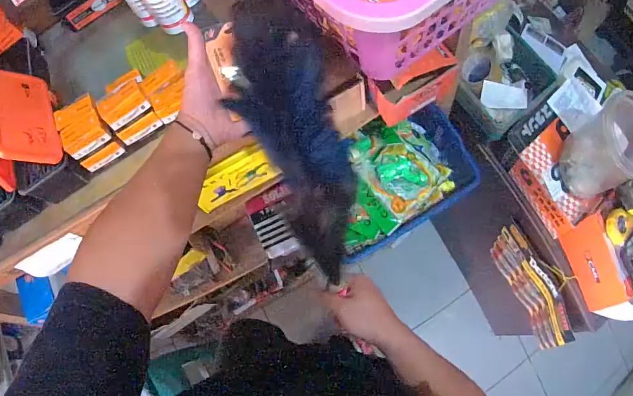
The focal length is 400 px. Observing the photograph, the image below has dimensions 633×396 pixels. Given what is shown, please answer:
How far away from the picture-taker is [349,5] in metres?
0.30

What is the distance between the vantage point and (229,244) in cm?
91.9

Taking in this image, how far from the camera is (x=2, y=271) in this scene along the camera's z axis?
414mm

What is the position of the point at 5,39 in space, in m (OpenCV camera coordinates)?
(-0.480, -0.243, 0.446)

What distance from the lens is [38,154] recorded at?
340 millimetres

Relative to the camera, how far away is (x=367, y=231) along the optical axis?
0.79m

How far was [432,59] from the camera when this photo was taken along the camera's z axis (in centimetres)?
60.1

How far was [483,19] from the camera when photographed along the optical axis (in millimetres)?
769

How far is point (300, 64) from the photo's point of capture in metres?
0.40

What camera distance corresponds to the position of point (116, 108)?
37.7 centimetres

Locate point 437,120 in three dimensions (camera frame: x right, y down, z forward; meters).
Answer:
(0.285, -0.164, 0.876)

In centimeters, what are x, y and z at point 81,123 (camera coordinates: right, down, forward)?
(-26.0, -7.9, 38.2)
